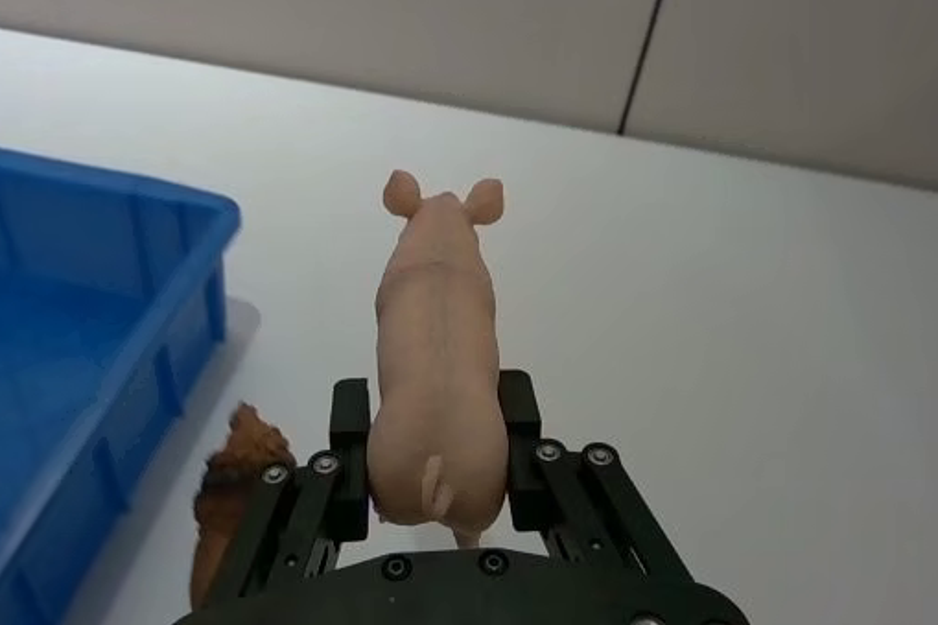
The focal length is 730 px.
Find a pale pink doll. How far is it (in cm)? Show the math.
Position in the image: (433, 327)
Edges: (377, 355), (498, 362)
Apparent span = √((498 − 377)² + (362 − 355)²) = 121 px
Real span ≈ 2.7 cm
Depth = focal length × real span / apparent span = 730 × 2.7 / 121 = 16.3 cm
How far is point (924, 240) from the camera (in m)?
0.48
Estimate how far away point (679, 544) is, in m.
0.29
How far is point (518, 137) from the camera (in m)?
0.54
